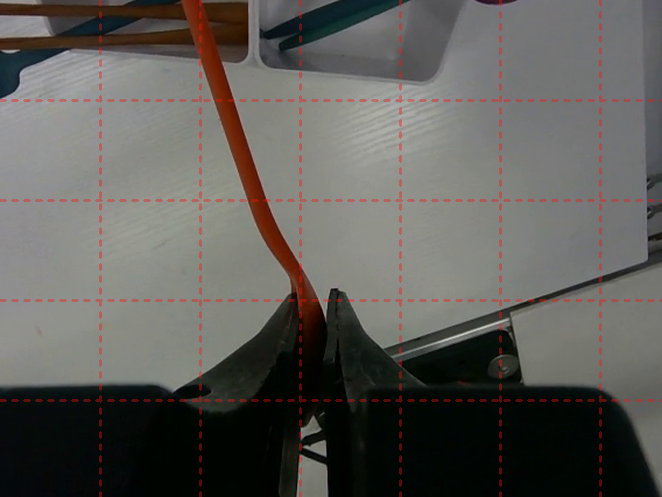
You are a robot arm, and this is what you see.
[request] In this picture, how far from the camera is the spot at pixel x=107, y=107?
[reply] It's roughly 298 millimetres from the lens.
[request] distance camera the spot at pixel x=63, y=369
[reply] Estimated at 408 millimetres.
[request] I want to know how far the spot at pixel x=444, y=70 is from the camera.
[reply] About 304 millimetres from the camera.
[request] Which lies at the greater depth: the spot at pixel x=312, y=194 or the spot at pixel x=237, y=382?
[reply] Looks like the spot at pixel x=312, y=194.
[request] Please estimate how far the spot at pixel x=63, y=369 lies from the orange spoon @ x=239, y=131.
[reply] roughly 370 millimetres
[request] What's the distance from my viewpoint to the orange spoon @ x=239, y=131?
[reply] Approximately 138 millimetres.
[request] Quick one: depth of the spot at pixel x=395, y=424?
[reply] It's about 32 millimetres away.
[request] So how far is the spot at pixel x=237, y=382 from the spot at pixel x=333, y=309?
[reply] About 49 millimetres, straight-line.
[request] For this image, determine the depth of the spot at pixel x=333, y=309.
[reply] About 123 millimetres from the camera.
